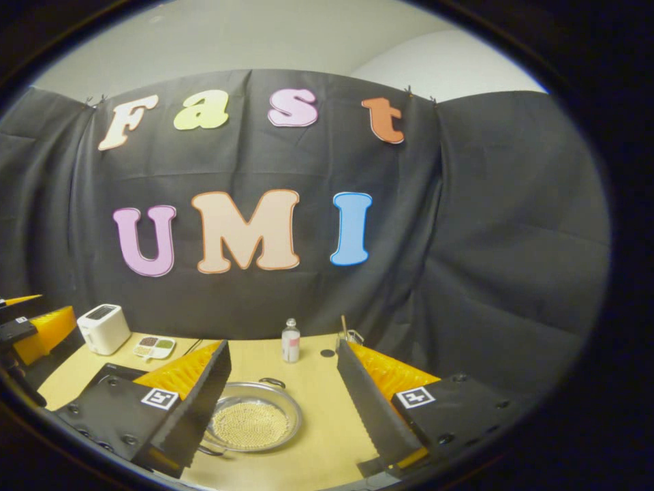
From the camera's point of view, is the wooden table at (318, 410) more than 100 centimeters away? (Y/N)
N
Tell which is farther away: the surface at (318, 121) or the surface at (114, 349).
The surface at (318, 121).
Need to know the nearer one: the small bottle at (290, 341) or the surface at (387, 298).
The small bottle at (290, 341) sits closer.
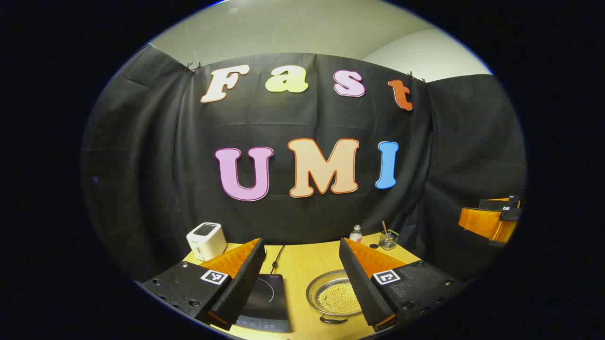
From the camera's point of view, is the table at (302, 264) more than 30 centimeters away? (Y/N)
Y
